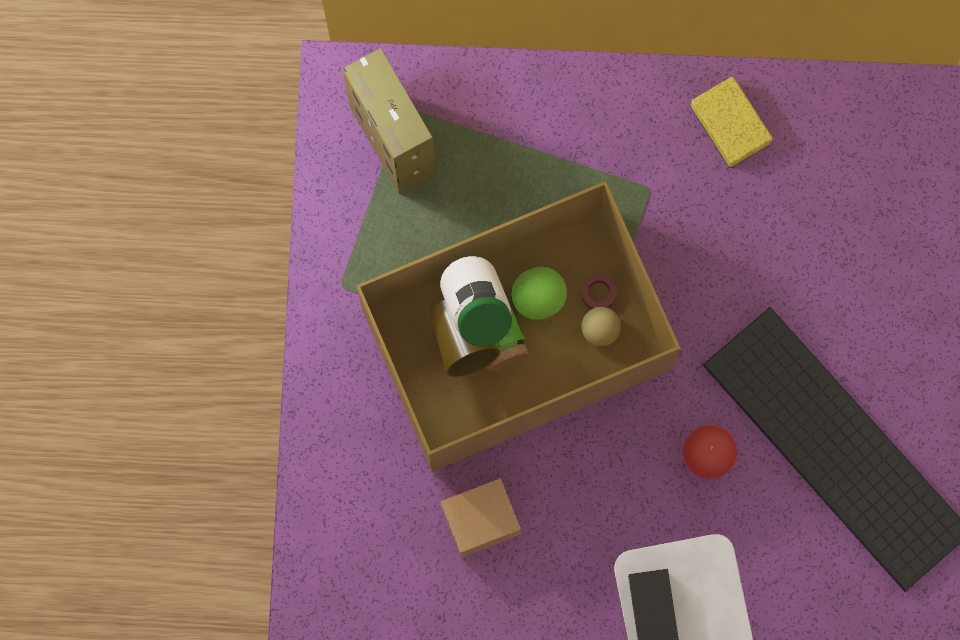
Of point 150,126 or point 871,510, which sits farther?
point 150,126

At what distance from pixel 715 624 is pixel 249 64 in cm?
171.0

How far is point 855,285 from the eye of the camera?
4.289m

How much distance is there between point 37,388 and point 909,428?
169.5 cm

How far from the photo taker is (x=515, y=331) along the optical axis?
13.821ft

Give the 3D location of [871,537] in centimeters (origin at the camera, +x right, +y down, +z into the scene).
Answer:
(55.8, 31.0, 420.3)

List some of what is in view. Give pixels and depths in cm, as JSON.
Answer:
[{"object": "ball", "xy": [601, 326], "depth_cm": 421.8}]

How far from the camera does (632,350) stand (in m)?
4.268

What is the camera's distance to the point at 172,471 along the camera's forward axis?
5.175 m

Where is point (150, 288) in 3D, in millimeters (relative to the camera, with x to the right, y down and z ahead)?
(-585, -56, 5237)

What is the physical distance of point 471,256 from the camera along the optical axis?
413.0 centimetres

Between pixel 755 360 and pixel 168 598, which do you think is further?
pixel 168 598

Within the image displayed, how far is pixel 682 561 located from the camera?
159.89 inches

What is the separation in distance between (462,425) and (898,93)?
81.0cm

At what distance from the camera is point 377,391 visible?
4.266 m

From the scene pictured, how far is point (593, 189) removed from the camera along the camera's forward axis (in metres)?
4.144

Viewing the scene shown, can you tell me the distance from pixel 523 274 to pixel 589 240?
0.131 metres
